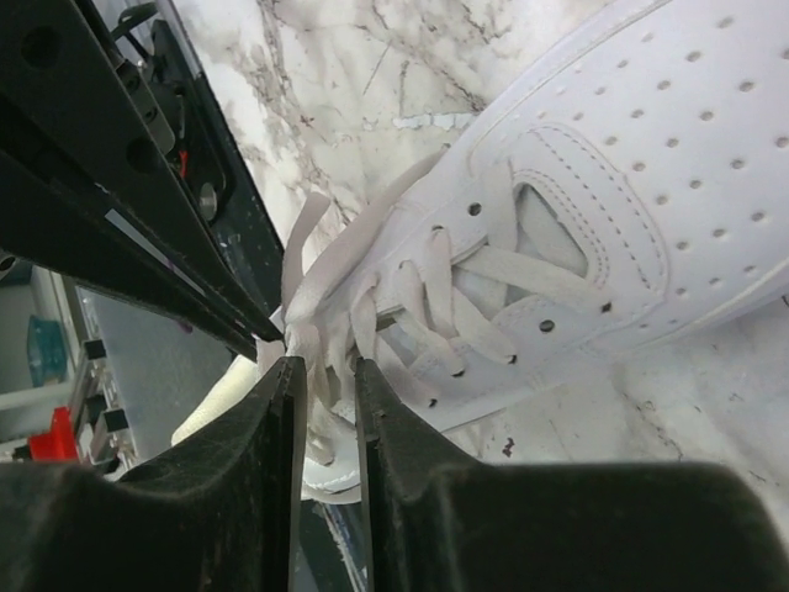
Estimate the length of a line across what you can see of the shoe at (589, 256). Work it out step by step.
Real size ≈ 8.5 cm
Edge pixels: (508, 87), (635, 352)
Size in the image = sqrt((635 - 508)^2 + (352 - 87)^2) = 294 px
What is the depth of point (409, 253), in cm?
15.8
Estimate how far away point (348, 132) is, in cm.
30.0
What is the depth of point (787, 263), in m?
0.116
